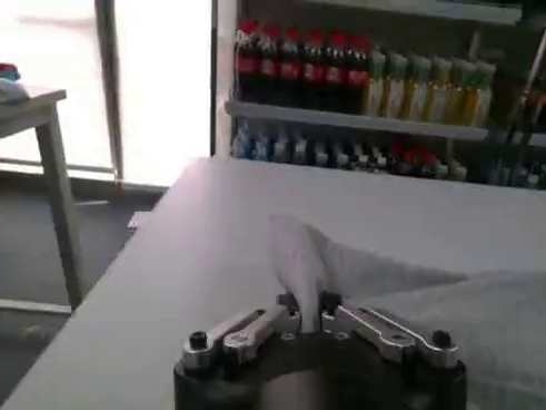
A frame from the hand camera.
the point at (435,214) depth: 1.4 ft
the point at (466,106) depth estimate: 3.9 ft
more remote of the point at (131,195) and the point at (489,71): The point at (131,195)
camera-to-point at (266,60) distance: 3.8 ft
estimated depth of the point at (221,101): 4.0 ft
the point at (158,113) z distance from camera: 6.2 ft
